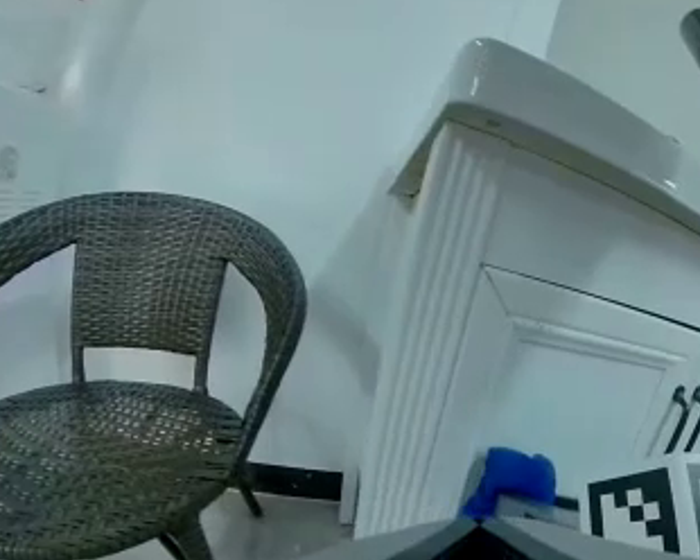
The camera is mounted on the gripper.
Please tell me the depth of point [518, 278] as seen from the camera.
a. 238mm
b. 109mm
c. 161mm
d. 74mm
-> a
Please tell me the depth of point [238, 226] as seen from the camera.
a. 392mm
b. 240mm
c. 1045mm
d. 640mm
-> d
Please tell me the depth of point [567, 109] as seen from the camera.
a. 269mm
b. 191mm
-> b
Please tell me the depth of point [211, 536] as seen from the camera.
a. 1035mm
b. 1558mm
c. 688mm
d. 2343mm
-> c
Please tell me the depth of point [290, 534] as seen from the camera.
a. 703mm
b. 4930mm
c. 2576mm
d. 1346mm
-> a
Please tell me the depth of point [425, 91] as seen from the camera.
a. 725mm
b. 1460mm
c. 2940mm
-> a
